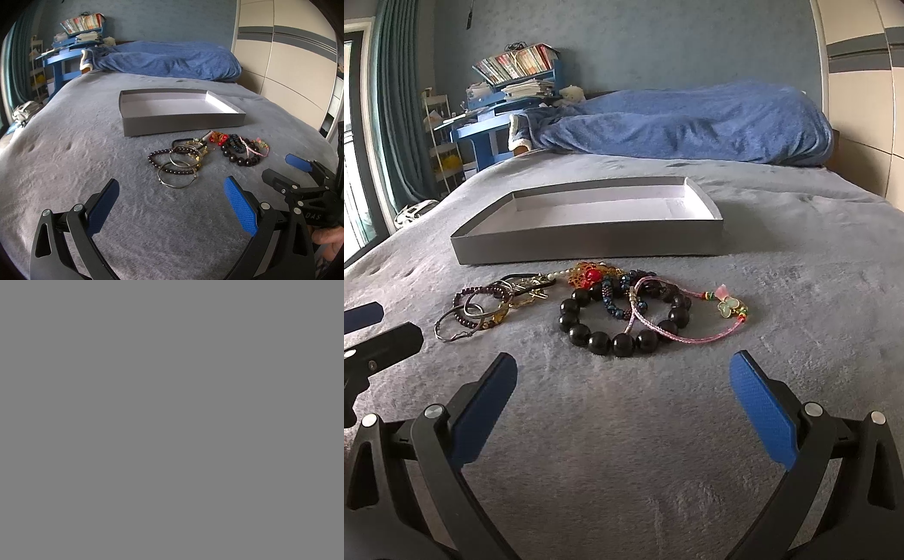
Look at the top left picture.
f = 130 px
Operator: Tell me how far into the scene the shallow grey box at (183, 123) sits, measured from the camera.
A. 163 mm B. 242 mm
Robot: B
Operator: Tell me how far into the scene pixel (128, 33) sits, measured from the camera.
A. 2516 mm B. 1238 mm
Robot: B
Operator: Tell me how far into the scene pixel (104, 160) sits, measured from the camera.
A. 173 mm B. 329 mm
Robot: A
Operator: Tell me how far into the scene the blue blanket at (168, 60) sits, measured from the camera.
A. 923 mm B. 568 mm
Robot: A
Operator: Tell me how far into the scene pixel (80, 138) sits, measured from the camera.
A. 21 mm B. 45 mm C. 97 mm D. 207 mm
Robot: D
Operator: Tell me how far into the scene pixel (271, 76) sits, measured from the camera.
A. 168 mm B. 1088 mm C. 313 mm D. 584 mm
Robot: B
